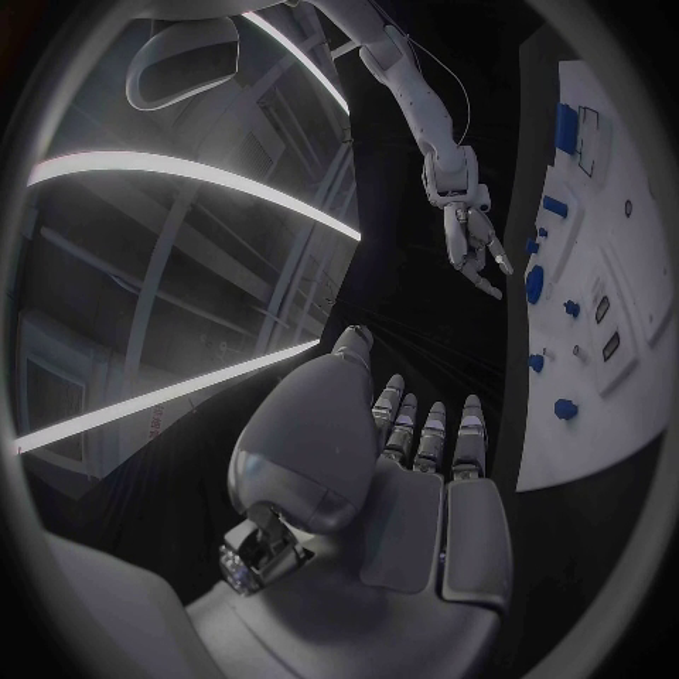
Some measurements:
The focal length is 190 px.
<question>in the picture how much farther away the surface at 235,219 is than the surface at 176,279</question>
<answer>34 cm</answer>
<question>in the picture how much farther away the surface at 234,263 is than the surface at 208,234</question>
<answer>30 cm</answer>
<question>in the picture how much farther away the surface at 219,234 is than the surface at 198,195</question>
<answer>31 cm</answer>
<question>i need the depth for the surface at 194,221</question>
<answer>150 cm</answer>
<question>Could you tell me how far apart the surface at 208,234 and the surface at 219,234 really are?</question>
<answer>13 cm</answer>
